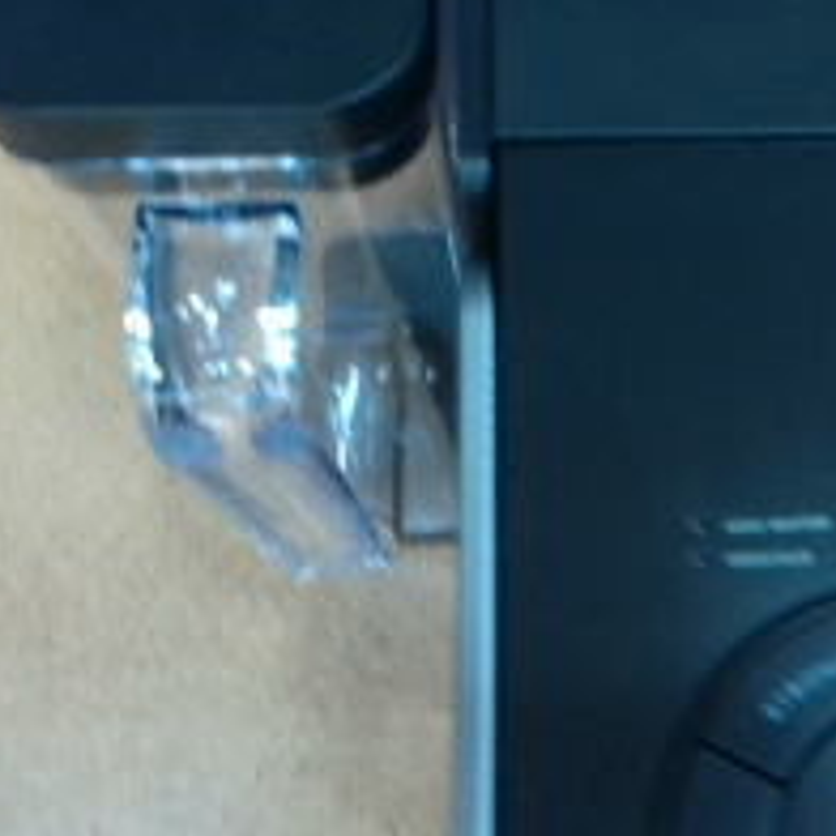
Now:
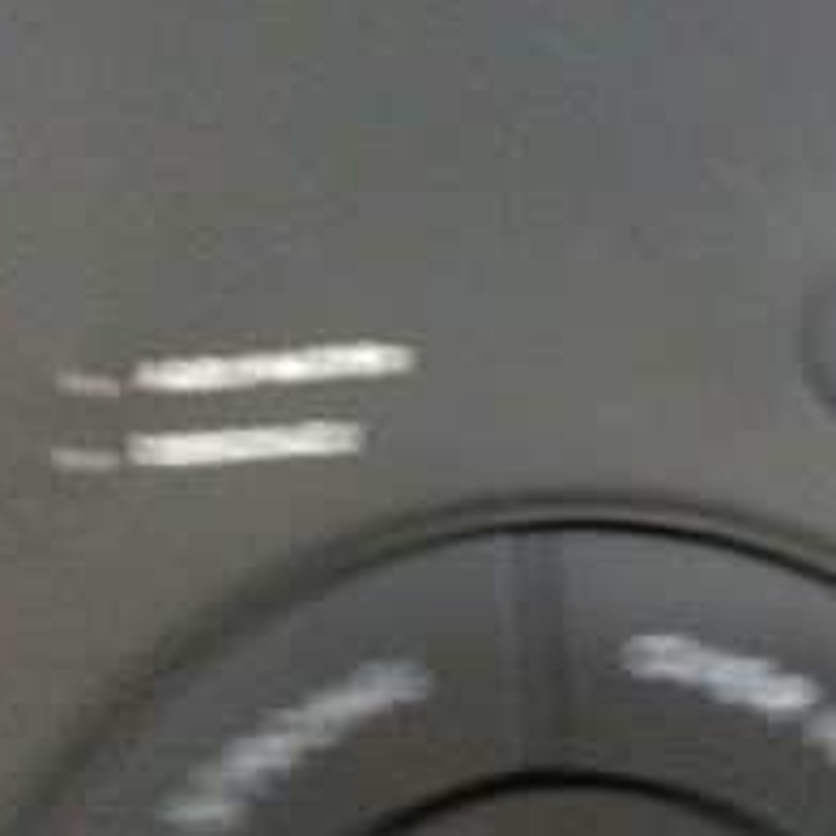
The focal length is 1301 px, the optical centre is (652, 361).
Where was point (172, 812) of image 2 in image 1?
[762, 709]
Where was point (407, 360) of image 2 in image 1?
[833, 523]
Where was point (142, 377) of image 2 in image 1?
[717, 523]
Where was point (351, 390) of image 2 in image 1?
[810, 535]
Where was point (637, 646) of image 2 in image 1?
out of view
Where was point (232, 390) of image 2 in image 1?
[758, 532]
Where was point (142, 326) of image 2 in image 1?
[714, 499]
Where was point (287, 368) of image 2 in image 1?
[781, 523]
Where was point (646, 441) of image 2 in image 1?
out of view
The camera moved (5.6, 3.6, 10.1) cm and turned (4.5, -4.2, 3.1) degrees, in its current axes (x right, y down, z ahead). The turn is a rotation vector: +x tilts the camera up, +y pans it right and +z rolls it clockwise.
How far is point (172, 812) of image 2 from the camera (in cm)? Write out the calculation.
Match in image 1: (762, 709)
Lens distortion: small
Without the rotation = (762, 709) rotated by (-4.5, 4.2, -3.1) degrees = (885, 816)
Disparity in x = 885 - 172 = 713 px
Pixels from centre = 885 - 652 = 233 px
Depth = (focal length * move right - pixels from centre * move ahead) / disparity = (1301 * 5.6 - 233 * 10.1) / 713 = (7285.6 - 2353.3) / 713 = 4932.3 / 713 = 6.9 cm
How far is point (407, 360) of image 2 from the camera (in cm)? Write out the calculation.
Match in image 1: (833, 523)
Lens distortion: small
Without the rotation = (833, 523) rotated by (-4.5, 4.2, -3.1) degrees = (946, 618)
Disparity in x = 946 - 407 = 539 px
Pixels from centre = 946 - 652 = 294 px
Depth = (focal length * move right - pixels from centre * move ahead) / disparity = (1301 * 5.6 - 294 * 10.1) / 539 = (7285.6 - 2969.4) / 539 = 4316.2 / 539 = 8.0 cm
